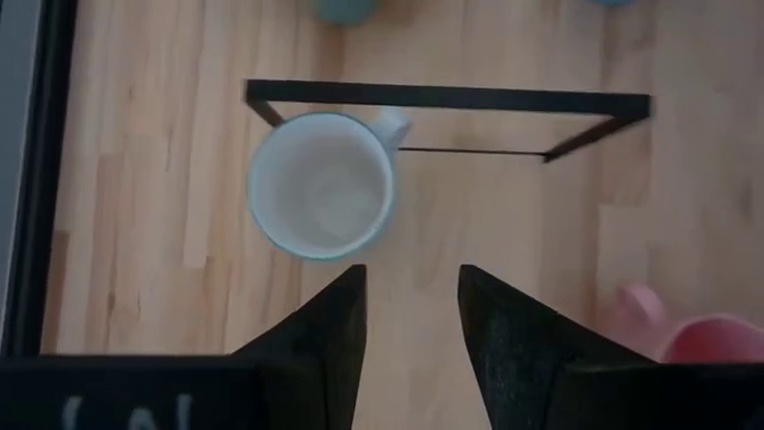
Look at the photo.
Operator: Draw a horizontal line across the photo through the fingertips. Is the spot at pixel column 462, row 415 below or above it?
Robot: below
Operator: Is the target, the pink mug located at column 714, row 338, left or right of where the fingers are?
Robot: right
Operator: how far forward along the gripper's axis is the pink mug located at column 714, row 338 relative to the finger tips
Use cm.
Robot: 14.9
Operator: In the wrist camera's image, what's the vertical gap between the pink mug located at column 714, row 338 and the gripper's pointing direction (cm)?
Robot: 13.2 down
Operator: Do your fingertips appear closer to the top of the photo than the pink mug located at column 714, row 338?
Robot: yes
